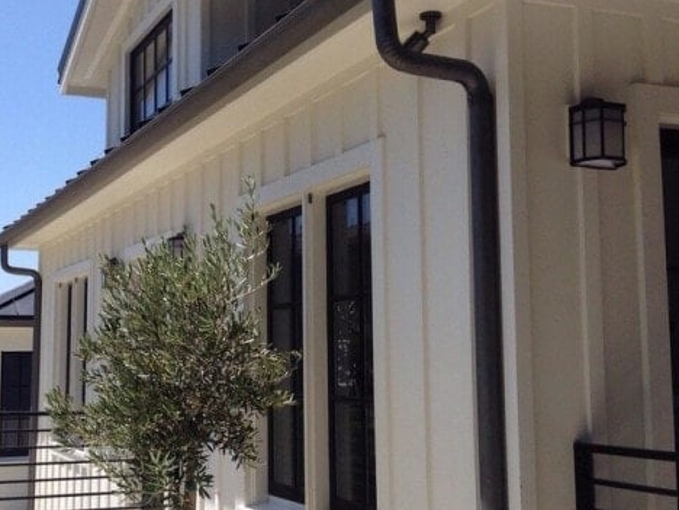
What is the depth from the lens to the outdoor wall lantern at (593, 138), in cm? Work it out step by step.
Edge pixels: (597, 97), (597, 169)
True size across the line of sight ≈ 25.8 cm
Size in the image = 169 - 97 = 72 px
Focal length ≈ 910 px
Distance = focal length × true size / size in the image = 910 × 25.8 / 72 = 326.1 cm
